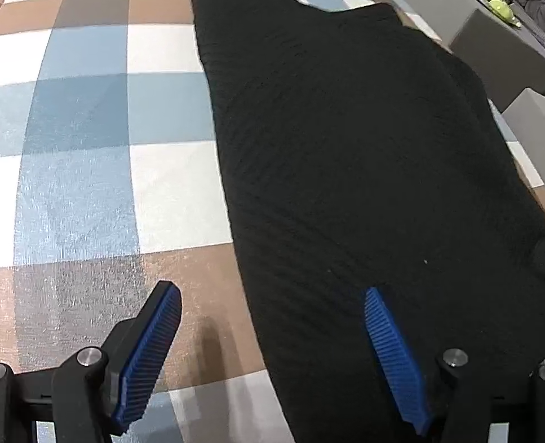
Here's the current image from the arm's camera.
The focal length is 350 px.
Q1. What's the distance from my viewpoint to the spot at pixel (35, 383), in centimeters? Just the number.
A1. 6.8

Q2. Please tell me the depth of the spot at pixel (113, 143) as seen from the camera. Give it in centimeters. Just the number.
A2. 19.9

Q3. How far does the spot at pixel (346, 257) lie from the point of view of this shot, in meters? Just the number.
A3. 0.192

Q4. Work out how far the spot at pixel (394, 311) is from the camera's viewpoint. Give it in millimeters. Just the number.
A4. 99

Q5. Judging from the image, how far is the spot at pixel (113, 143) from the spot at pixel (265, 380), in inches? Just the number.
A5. 6.4

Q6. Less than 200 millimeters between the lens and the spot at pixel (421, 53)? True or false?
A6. False.

